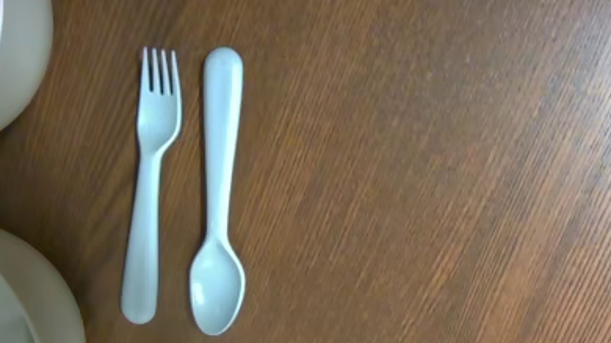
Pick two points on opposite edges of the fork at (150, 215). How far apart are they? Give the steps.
Real span ≈ 16.2 cm
Edges: (141, 323), (165, 50)
Apparent span = √((165 - 141)² + (323 - 50)²) = 274 px
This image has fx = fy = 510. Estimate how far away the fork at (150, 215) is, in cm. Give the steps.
Depth = focal length · real span / apparent span = 510 · 16.2 / 274 = 30.2 cm
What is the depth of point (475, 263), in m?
0.283
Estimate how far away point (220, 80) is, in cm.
27.9
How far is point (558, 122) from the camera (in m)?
0.266
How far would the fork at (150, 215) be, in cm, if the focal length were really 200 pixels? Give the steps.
Depth = focal length · real span / apparent span = 200 · 16.2 / 274 = 11.8 cm
